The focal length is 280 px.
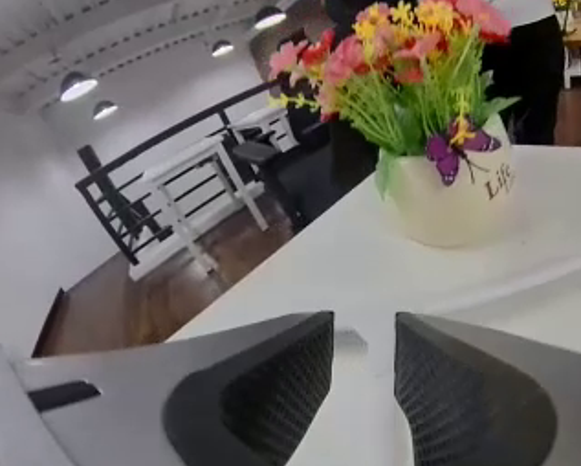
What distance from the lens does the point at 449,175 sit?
0.141 metres

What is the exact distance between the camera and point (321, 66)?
156mm

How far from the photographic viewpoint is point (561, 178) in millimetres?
167

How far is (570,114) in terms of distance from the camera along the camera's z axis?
4.029ft

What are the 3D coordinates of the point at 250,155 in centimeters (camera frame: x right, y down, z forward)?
(-14.0, -25.3, 91.1)

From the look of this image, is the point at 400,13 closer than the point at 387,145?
Yes

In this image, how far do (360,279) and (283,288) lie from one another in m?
0.073

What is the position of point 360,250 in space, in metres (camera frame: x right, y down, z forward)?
(0.063, 0.017, 0.251)

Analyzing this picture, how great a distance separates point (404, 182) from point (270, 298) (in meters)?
0.157

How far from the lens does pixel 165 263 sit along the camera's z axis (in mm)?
2446

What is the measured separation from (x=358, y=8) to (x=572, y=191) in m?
0.502

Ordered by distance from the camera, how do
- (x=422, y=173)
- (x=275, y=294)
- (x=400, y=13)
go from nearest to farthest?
(x=400, y=13) < (x=422, y=173) < (x=275, y=294)

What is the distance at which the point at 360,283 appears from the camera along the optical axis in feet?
0.736

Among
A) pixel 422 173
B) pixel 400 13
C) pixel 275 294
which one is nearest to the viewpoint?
pixel 400 13

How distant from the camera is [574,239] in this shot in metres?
0.134

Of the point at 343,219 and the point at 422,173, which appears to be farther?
the point at 343,219

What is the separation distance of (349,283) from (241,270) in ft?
5.409

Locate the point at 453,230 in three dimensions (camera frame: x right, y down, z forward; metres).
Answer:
(0.119, 0.002, 0.182)

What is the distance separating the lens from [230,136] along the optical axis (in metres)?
2.438

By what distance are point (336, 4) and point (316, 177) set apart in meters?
0.664

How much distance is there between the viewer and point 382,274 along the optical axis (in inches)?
8.59

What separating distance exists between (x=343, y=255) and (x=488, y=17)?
0.217 m

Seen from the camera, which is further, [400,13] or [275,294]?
[275,294]
